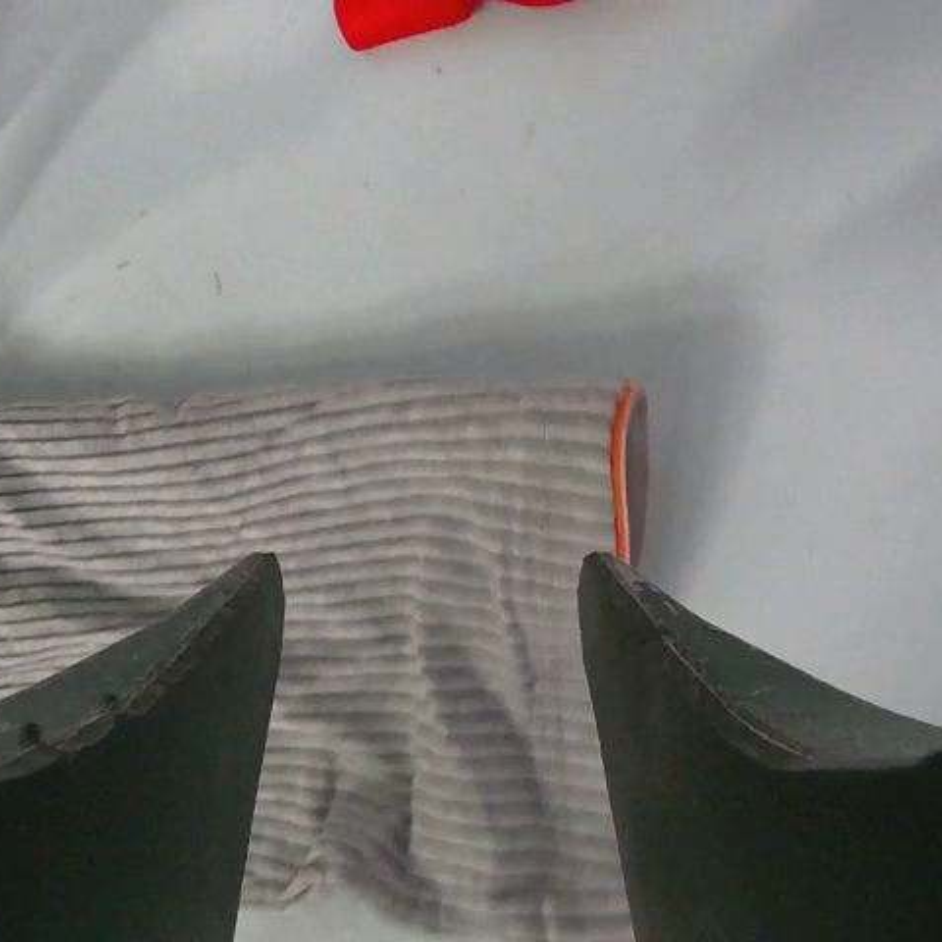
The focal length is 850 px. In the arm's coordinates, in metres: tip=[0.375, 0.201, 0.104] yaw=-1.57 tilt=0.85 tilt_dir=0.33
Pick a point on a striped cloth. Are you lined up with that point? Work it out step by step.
Striped cloth: at (59, 515)
Going straight down, the gripper lands at: (539, 510)
Gap right in the image ≈ -0.163 m
Gap up in the image ≈ -0.009 m
Image right, in the arm's axes = (cos(yaw), sin(yaw)) = (cos(-1.57), sin(-1.57)) = (0.001, -1.000)
Image up, in the arm's axes = (-sin(yaw), cos(yaw)) = (1.000, 0.001)
Move = gap right × image right + gap up × image up = -0.163 × (0.001, -1.000) + (-0.009) × (1.000, 0.001) = (-0.009, 0.163) m
New position = tip + move = (0.375, 0.201) + (-0.009, 0.163) = (0.366, 0.364) m
Distance to move = √((-0.009)² + 0.163²) = 0.163 m
Lined up (within 0.02 m)? 0.163 ≥ 0.02, so no
